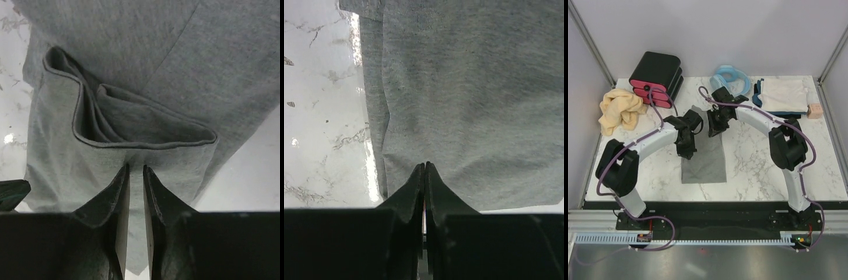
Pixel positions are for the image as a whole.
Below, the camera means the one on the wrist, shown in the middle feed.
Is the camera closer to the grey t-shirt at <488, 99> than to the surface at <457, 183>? yes
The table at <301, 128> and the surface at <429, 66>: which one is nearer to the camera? The surface at <429, 66>.
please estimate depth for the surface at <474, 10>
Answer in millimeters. Maybe 120 millimeters.
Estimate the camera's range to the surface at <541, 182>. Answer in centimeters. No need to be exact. The surface at <541, 182> sits about 21 centimeters away.
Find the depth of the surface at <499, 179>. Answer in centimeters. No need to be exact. The camera is 20 centimeters from the surface at <499, 179>.
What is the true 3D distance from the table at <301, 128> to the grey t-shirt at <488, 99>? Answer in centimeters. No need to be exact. It's about 15 centimeters.
